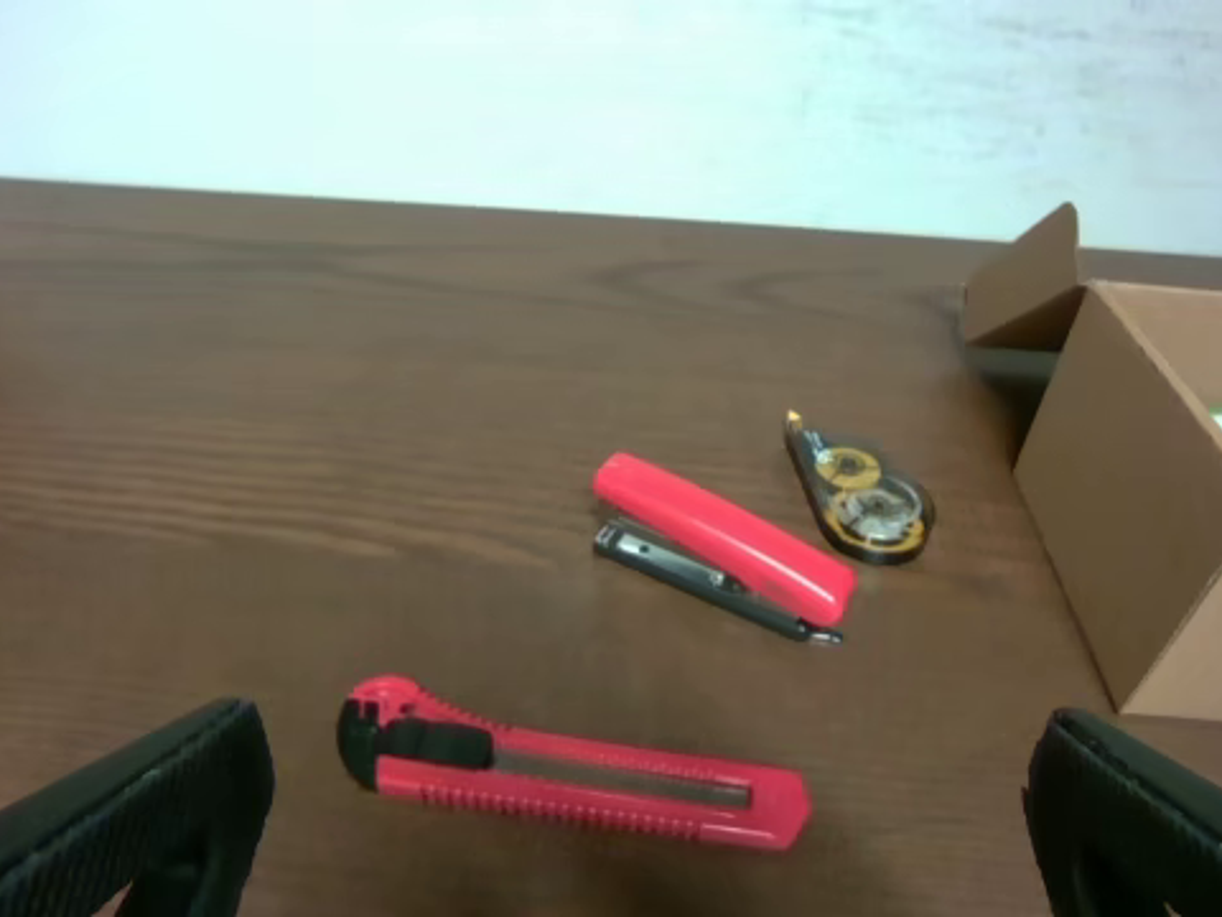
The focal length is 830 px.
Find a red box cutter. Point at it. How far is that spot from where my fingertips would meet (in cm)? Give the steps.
Where the fingertips would meet: at (637, 753), depth ~ 9.5 cm
Red box cutter: at (426, 752), depth ~ 24.6 cm
Ahead = object depth - fingertip depth = 24.6 - 9.5 = 15.1 cm
Right of the fingertips ~ -6.5 cm
Down from the fingertips ~ 5.3 cm
Distance = sqrt(ahead**2 + right**2 + down**2) = sqrt(15.1**2 + (-6.5)**2 + 5.3**2) = 17.3 cm
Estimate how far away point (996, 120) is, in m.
0.547
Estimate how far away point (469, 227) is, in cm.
57.0
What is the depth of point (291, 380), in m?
0.416
